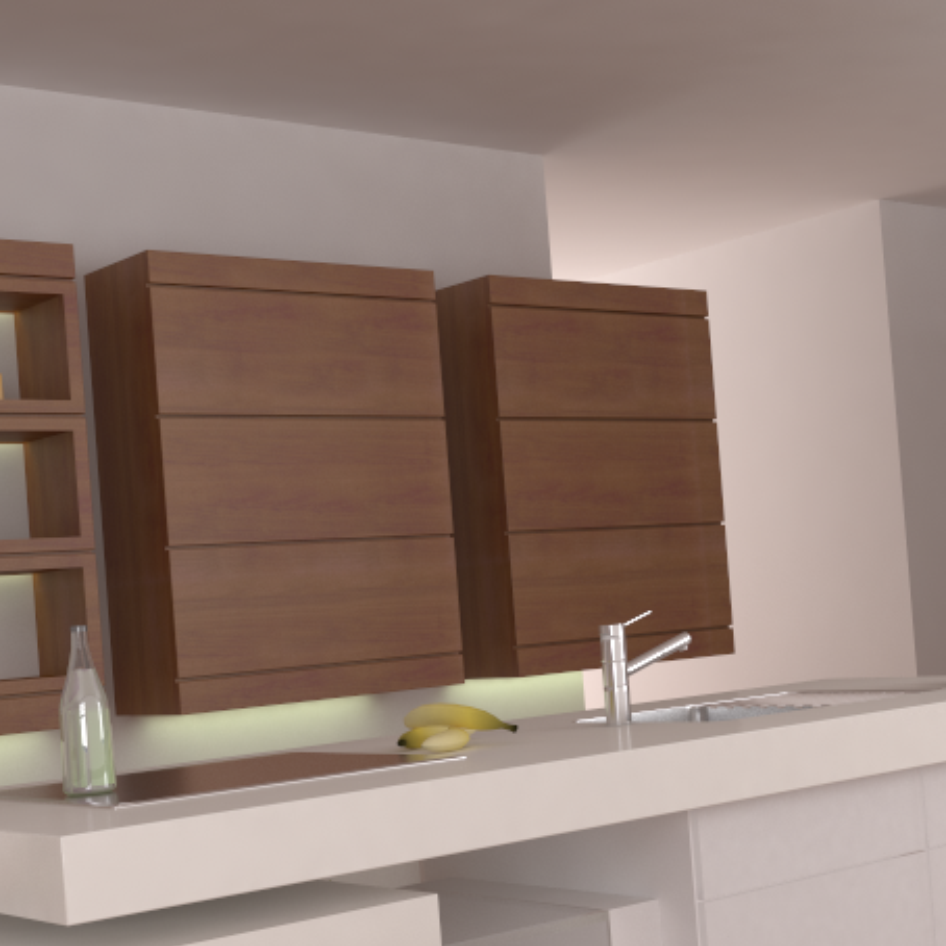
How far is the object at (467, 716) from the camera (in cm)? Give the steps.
Opposite edges: (404, 721), (516, 725)
Physical size ≈ 17.7 cm
Apparent size = √((516 - 404)² + (725 - 721)²) = 112 px
Focal length ≈ 1850 px
Distance from the camera = focal length × physical size / apparent size = 1850 × 17.7 / 112 = 292.4 cm
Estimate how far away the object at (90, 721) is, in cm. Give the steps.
Opposite edges: (82, 624), (88, 796)
Physical size ≈ 23.6 cm
Apparent size = √((88 - 82)² + (796 - 624)²) = 172 px
Distance from the camera = focal length × physical size / apparent size = 1850 × 23.6 / 172 = 253.8 cm
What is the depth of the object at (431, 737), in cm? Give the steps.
Opposite edges: (398, 739), (470, 738)
Physical size ≈ 11.7 cm
Apparent size = √((470 - 398)² + (739 - 738)²) = 72 px
Distance from the camera = focal length × physical size / apparent size = 1850 × 11.7 / 72 = 300.6 cm
